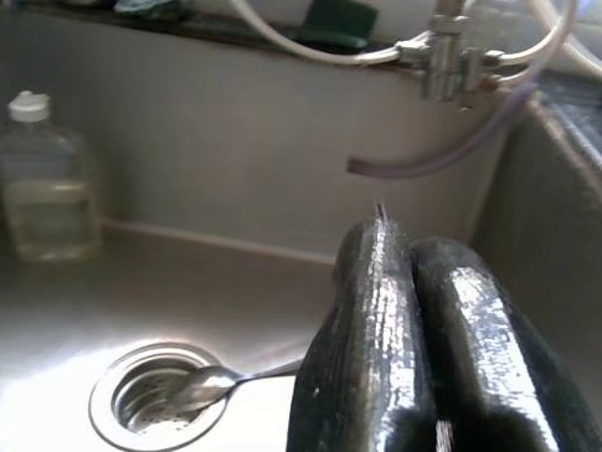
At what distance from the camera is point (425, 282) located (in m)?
0.073

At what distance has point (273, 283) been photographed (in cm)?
55.5

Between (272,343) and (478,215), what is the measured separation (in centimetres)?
24.7

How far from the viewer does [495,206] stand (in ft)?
1.487

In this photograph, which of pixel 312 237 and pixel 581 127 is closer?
pixel 581 127

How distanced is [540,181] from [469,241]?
0.543ft

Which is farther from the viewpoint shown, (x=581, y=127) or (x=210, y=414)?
(x=210, y=414)

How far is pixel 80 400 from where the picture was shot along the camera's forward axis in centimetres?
42.0

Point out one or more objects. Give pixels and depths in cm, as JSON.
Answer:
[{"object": "drain", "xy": [158, 409], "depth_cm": 43.1}, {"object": "spoon", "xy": [212, 383], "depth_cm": 44.2}]

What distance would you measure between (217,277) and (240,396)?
0.517ft

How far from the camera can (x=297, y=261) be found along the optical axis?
58.7 cm

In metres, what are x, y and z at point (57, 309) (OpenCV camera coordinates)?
(-0.238, 0.083, 0.499)

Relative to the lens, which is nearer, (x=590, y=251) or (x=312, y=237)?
(x=590, y=251)

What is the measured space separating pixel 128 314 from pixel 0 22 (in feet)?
1.011

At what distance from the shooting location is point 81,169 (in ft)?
1.682

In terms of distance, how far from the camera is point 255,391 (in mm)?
440

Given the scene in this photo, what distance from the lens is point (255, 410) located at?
16.68 inches

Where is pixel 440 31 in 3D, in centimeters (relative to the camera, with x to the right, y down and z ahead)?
(9.1, -12.7, 31.9)
